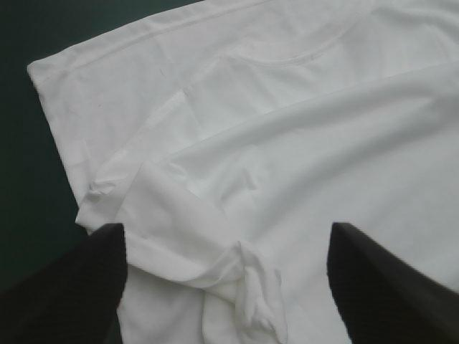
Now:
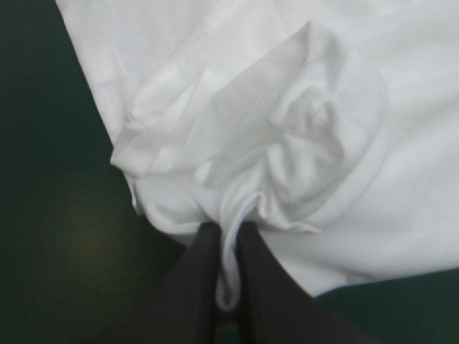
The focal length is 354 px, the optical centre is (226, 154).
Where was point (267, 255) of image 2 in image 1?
on the gripper
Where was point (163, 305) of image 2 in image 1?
on the gripper
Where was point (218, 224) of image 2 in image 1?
moved
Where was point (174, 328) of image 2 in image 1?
on the gripper
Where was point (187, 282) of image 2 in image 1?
on the gripper
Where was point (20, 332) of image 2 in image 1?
out of view
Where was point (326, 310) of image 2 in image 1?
on the gripper
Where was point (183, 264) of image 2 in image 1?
on the gripper
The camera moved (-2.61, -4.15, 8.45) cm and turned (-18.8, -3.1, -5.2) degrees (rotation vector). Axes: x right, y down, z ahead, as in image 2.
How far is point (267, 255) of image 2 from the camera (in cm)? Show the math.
Match in image 1: it moves with the camera, so can't triangulate
Depth by eye ≈ 9.3 cm
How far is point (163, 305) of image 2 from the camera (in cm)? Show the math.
Match in image 1: it moves with the camera, so can't triangulate
Depth by eye ≈ 7.1 cm
